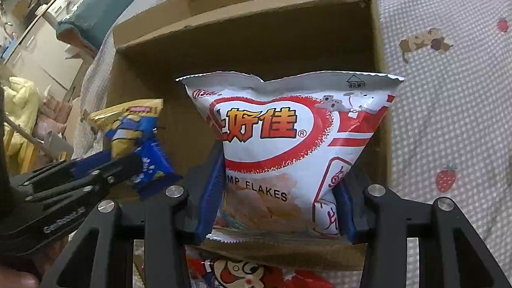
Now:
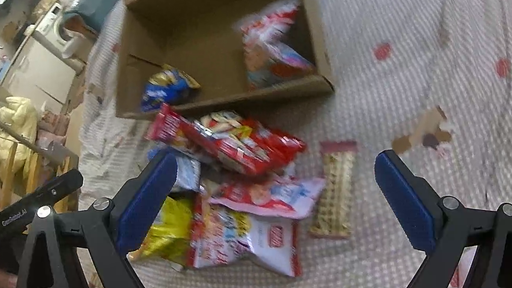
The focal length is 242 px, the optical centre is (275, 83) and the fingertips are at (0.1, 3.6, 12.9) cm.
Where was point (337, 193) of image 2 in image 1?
out of view
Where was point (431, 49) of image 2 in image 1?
[498, 188]
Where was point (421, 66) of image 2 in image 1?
[484, 210]
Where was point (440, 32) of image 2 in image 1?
out of view
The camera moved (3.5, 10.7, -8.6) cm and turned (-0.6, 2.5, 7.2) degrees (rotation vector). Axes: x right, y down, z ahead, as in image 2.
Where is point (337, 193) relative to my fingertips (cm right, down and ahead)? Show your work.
In image 1: out of view, so can't triangulate
Depth ~ 20.1 cm
Right of the camera ~ 5.7 cm
Down from the camera ~ 10.1 cm
From the fingertips = (right, down, depth) - fingertips = (5.7, 10.1, 20.1) - (0.1, 3.6, 12.9) = (5.6, 6.5, 7.2) cm
Would the fingertips close on that exact spot? no
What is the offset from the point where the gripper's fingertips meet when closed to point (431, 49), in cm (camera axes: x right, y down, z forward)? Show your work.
In image 1: (498, 188)
Lens distortion: too large to triangulate
Depth ~ 23.3 cm
Right of the camera ~ 17.8 cm
Down from the camera ~ -3.9 cm
From the fingertips = (right, down, depth) - fingertips = (17.8, -3.9, 23.3) - (0.1, 3.6, 12.9) = (17.7, -7.5, 10.4) cm
Would the fingertips close on that exact spot? no
